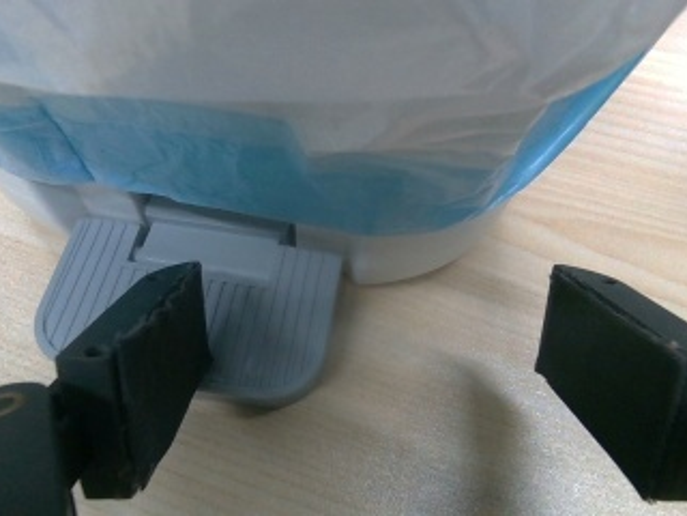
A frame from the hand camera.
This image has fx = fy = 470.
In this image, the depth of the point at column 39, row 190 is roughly 11 centimeters.
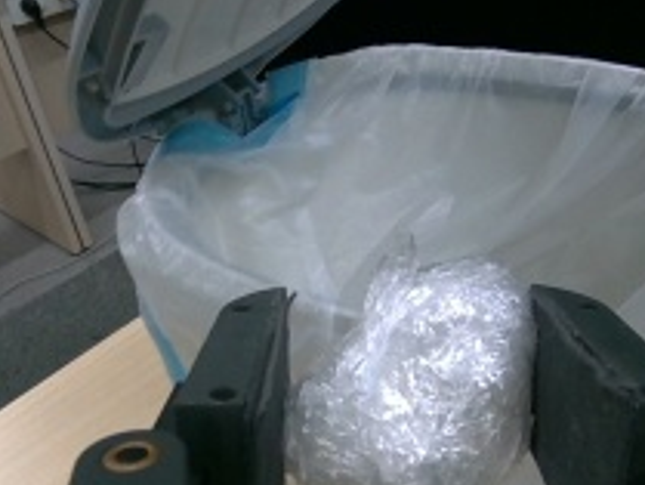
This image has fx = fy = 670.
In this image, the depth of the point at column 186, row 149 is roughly 25 centimeters.
